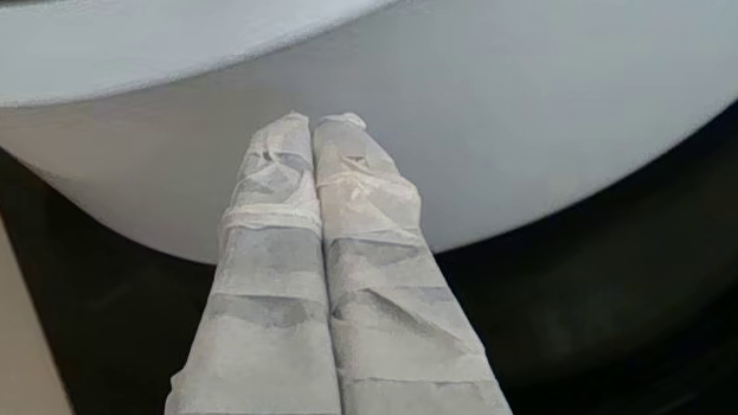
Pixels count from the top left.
> Give the depth of the spot at pixel (x=515, y=33) relative to the camera.
a: 8 cm
b: 27 cm
c: 15 cm
d: 48 cm
c
> Estimate the camera's range to the spot at pixel (x=720, y=234).
a: 9 cm
b: 14 cm
c: 21 cm
c
> How far back from the lens is the spot at pixel (x=511, y=200)?
a: 116 cm
b: 64 cm
c: 36 cm
d: 20 cm
d
> The spot at pixel (x=511, y=200) from the spot at pixel (x=618, y=242), distance?
a: 7 cm
b: 3 cm
b
> I want to know how far the spot at pixel (x=637, y=103) is from the camera.
a: 10 cm
b: 18 cm
b
